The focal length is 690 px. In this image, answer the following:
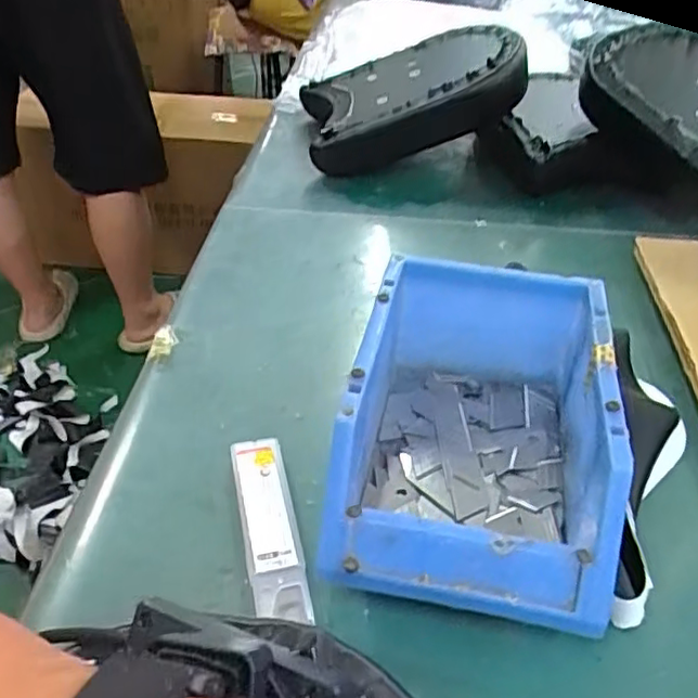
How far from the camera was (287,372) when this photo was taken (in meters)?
0.416

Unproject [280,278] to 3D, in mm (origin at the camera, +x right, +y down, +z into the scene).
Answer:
(-49, -51, 493)

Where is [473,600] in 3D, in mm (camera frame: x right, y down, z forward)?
(49, 100, 273)

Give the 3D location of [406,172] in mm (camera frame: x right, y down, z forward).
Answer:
(53, -160, 623)

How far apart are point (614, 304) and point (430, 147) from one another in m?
0.245

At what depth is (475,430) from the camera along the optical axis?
1.239 ft

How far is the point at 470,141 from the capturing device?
2.252 feet

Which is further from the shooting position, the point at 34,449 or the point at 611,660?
the point at 34,449

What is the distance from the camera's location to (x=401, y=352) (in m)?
0.416

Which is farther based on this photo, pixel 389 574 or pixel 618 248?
pixel 618 248

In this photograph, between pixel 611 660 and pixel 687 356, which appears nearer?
pixel 611 660

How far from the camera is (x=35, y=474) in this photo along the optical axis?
1.243m

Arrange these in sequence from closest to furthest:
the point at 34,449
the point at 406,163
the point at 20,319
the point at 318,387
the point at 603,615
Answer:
the point at 603,615
the point at 318,387
the point at 406,163
the point at 34,449
the point at 20,319

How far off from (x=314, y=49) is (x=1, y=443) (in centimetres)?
92.5

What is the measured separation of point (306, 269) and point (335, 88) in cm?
25.9

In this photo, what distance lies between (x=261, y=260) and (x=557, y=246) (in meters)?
0.242

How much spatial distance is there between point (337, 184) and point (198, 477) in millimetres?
344

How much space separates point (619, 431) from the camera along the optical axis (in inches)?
11.03

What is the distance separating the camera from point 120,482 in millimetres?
347

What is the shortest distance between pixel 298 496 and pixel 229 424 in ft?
0.205

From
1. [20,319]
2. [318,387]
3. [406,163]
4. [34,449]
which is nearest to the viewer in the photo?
[318,387]

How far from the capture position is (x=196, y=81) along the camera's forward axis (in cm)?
205.7

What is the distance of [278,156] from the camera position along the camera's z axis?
2.232ft
